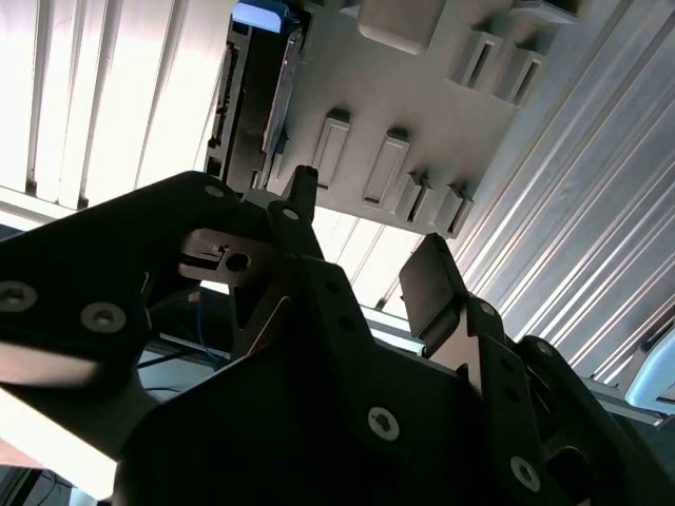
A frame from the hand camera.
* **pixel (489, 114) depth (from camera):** 0.314m
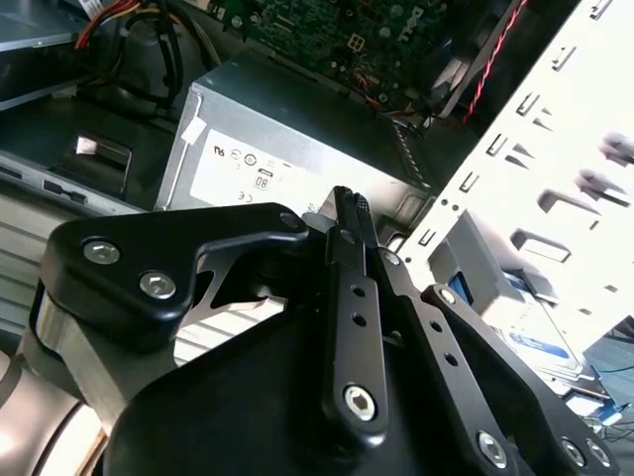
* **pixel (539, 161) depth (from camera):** 0.363m
